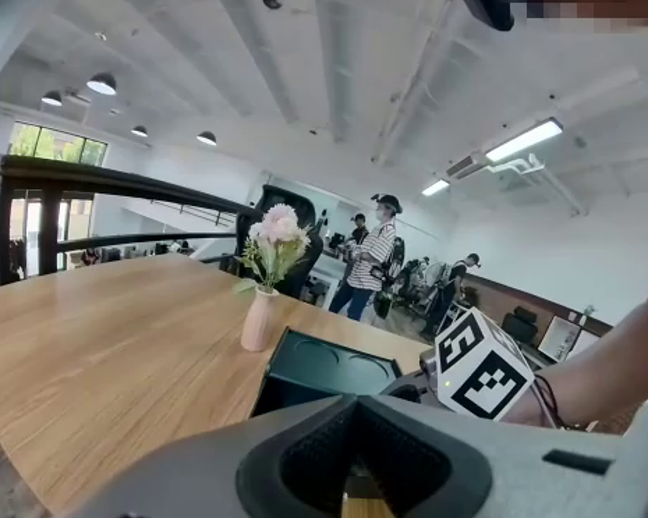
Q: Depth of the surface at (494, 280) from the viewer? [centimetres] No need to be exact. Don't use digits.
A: Three hundred twenty-nine centimetres.
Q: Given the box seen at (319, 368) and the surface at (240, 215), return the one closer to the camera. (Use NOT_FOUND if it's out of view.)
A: The box seen at (319, 368).
